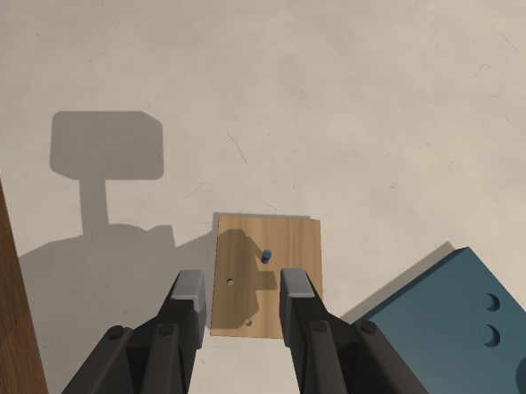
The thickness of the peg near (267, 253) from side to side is 0.5 cm.
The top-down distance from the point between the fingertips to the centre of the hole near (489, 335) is 15.4 cm.
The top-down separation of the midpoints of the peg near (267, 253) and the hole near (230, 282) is 2.7 cm.
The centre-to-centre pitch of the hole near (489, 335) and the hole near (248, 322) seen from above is 15.0 cm.
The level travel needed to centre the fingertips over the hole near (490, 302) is 15.8 cm.
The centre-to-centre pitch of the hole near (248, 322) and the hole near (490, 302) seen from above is 15.6 cm.
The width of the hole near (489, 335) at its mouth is 1.3 cm.
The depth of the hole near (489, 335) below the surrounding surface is 0.4 cm.
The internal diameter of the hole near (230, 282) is 0.5 cm.
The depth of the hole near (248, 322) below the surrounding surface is 0.4 cm.
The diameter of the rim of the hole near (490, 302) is 1.1 cm.
